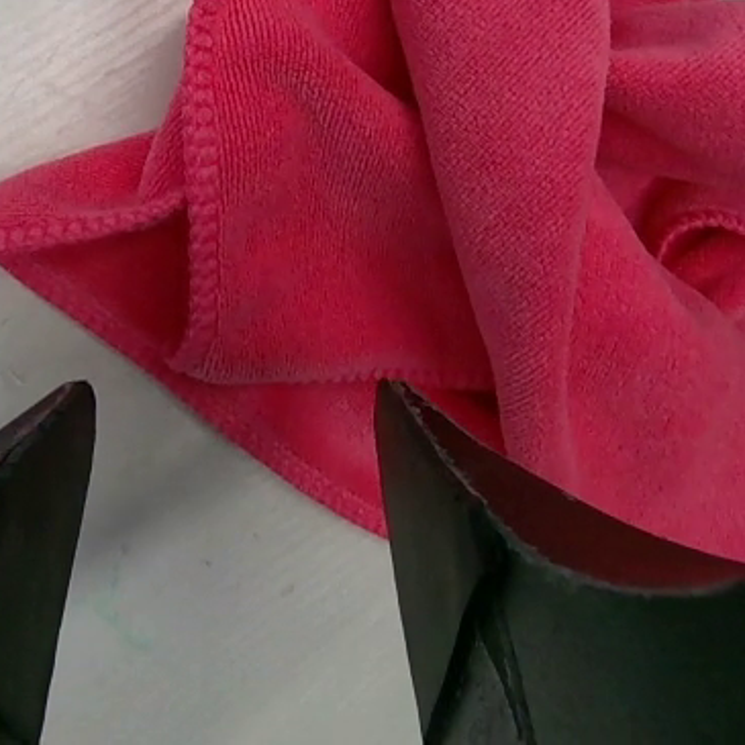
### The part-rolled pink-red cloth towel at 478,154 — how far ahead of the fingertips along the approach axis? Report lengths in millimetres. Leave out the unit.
39

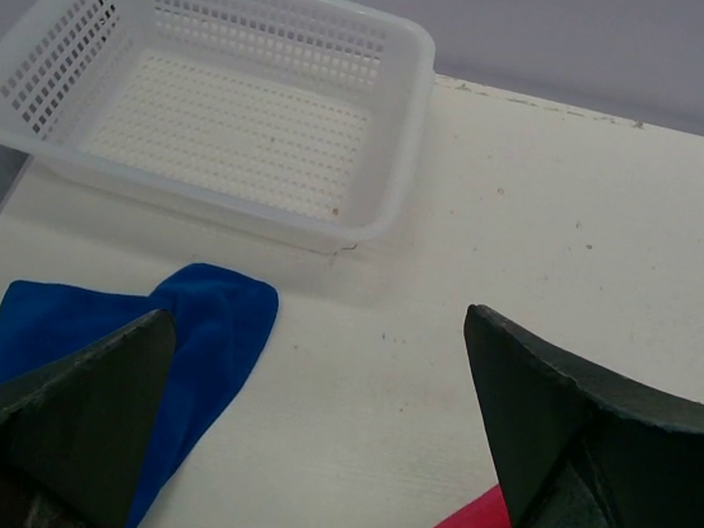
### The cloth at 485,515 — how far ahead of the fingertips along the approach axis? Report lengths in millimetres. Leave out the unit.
7

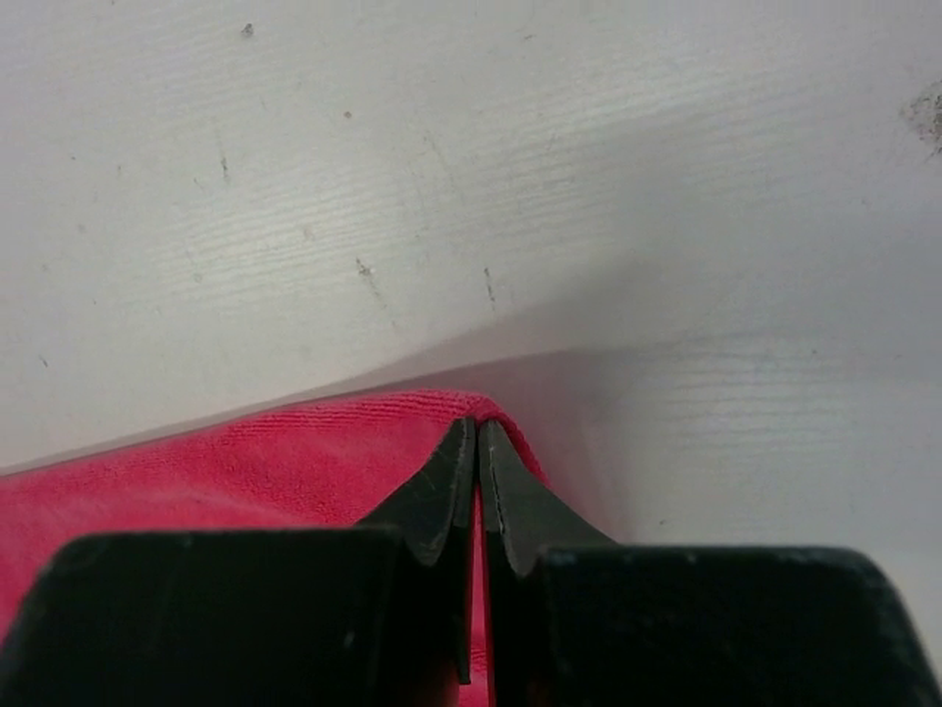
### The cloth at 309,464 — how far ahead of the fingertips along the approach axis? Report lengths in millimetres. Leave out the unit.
25

